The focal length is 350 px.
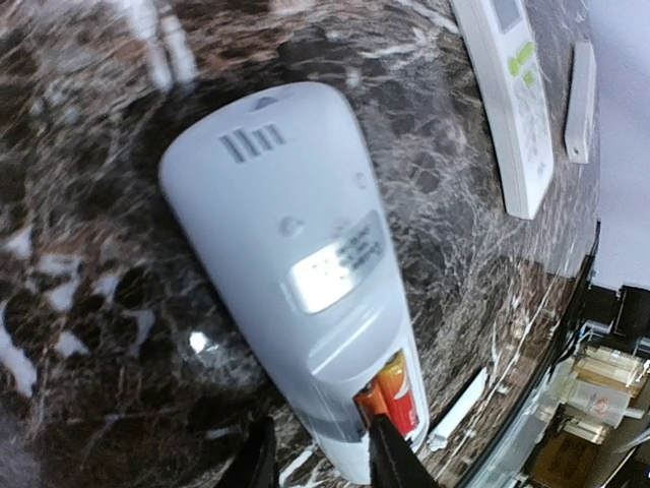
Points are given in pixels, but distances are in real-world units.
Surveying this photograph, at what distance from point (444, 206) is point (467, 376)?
0.388ft

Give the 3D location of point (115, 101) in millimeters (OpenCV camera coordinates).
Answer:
(-39, -28, 56)

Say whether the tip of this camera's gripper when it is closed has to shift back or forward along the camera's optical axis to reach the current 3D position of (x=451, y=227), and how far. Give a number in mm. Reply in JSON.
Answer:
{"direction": "forward", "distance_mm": 44}

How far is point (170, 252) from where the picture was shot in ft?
0.23

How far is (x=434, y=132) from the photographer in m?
0.12

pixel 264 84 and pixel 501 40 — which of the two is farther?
pixel 501 40

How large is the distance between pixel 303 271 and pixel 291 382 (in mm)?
33

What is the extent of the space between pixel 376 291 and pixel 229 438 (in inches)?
2.38

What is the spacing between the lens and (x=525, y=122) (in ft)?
0.45

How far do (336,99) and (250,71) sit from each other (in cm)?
2.1

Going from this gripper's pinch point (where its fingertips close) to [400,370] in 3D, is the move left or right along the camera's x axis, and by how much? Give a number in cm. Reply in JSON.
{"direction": "right", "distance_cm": 2.2}

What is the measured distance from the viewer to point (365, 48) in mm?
91

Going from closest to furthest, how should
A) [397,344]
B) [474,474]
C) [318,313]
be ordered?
1. [318,313]
2. [397,344]
3. [474,474]

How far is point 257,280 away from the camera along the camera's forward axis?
0.212ft

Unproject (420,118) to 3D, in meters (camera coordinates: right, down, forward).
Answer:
(0.036, -0.044, 0.112)

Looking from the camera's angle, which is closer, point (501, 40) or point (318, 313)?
point (318, 313)

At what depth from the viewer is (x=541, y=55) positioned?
0.19 m

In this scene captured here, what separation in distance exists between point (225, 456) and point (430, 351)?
0.10 metres

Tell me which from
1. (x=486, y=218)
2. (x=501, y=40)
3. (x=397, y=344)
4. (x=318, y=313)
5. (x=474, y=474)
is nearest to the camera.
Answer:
(x=318, y=313)

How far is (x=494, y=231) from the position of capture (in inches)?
6.58

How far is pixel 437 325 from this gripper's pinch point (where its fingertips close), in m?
0.08

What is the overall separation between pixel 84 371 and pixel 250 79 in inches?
2.94

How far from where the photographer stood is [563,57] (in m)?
0.23

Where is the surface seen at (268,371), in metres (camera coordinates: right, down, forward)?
(-0.012, 0.032, 0.084)

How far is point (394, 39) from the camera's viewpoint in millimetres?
97

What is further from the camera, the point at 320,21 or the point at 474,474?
the point at 474,474

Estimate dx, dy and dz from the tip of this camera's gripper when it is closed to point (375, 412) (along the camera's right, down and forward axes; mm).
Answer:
(15, -5, 0)
